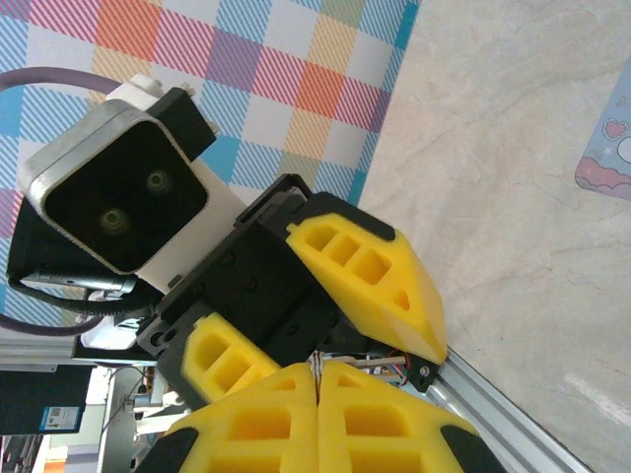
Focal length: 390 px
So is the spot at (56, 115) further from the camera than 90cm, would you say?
no
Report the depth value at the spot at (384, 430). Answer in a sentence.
It's about 7.2cm away.
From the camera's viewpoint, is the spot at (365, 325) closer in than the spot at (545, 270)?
yes
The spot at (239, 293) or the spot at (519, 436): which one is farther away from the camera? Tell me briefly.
The spot at (519, 436), by depth.
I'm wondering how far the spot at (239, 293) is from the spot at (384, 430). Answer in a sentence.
That's roughly 9.9cm.
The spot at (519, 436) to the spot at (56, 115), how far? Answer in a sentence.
The distance is about 79.5cm.
